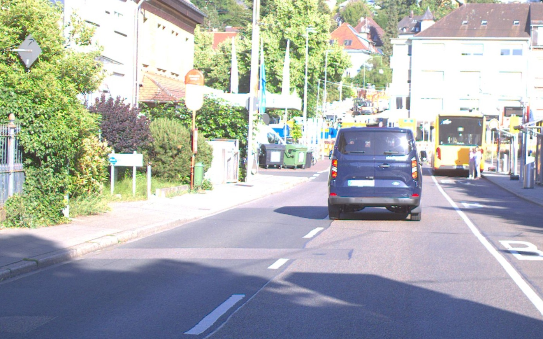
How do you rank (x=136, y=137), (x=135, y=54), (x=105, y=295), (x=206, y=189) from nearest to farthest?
(x=105, y=295) → (x=136, y=137) → (x=206, y=189) → (x=135, y=54)

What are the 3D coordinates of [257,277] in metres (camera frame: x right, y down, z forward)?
(-0.17, 1.29, 15.99)

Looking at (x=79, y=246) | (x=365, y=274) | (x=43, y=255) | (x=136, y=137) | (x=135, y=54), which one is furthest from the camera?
(x=135, y=54)

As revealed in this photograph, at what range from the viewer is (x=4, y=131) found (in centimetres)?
2237

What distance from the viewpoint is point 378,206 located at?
27049 mm

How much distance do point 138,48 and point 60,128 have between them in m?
28.3

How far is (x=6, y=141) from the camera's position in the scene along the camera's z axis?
22378mm

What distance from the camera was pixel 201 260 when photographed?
18.7 meters

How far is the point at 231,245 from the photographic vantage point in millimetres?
21240

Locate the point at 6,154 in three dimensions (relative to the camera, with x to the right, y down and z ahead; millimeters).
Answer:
(-4454, -242, 22505)

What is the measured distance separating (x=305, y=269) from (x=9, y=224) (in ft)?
19.2

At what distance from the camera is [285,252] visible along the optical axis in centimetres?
2014

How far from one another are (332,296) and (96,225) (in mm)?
10349

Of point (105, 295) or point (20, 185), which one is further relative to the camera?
point (20, 185)

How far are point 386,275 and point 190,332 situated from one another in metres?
5.55

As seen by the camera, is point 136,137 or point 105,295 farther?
point 136,137

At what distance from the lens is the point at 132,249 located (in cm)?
2040

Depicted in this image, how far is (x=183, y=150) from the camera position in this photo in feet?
129

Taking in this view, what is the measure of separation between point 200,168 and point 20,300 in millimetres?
25763

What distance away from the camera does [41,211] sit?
22287mm

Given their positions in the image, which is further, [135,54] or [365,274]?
[135,54]

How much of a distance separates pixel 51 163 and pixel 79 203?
2.73 feet

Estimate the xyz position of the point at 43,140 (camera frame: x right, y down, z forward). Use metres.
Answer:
(-3.79, -0.47, 22.20)
